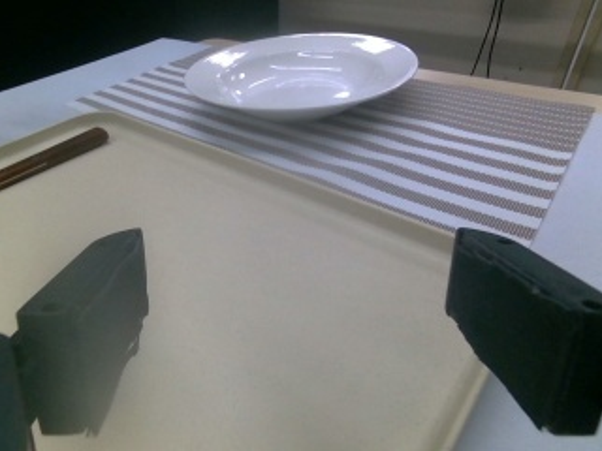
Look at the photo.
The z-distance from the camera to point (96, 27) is 31.9 inches.
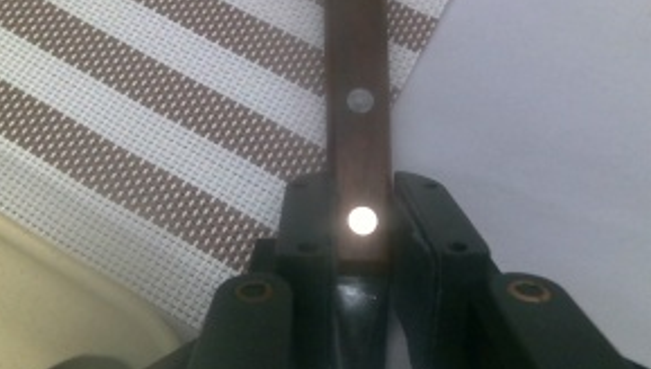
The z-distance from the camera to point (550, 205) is 4.4 inches.
